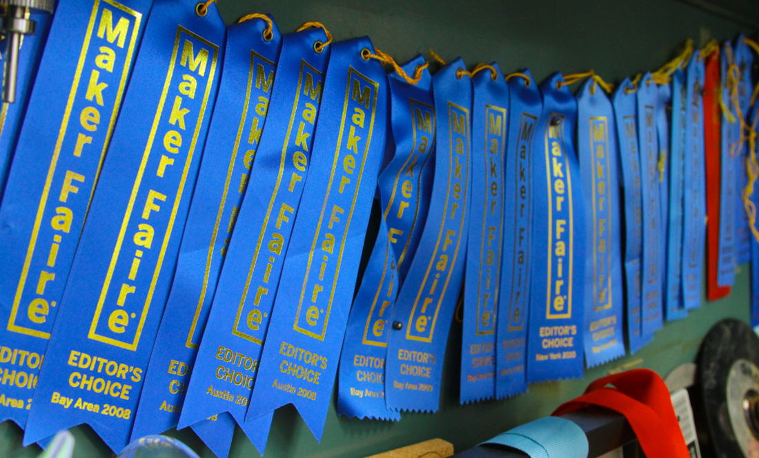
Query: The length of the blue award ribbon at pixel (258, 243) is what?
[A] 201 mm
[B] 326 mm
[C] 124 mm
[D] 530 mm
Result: A
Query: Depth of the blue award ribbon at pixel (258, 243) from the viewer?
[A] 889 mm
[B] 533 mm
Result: B
